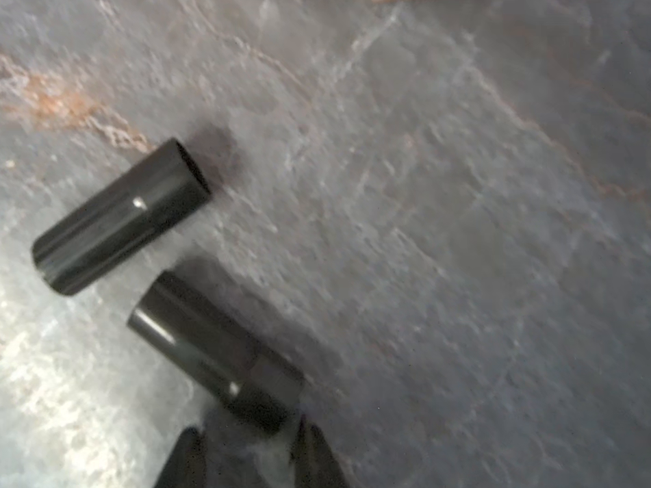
the surface at <254, 250> camera distance ... 9.6cm
the surface at <140, 271> camera range ... 9.4cm
the surface at <140, 271> to the surface at <469, 116> straight line ... 7.5cm
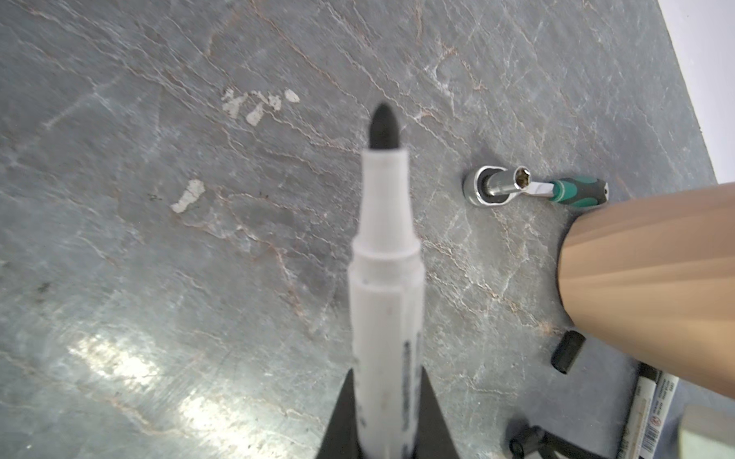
the surface at <163, 174> camera distance ... 12.9cm
the surface at <676, 364> camera range ... 17.0cm
the surface at <676, 364> to the surface at <414, 89> straight line ... 23.8cm
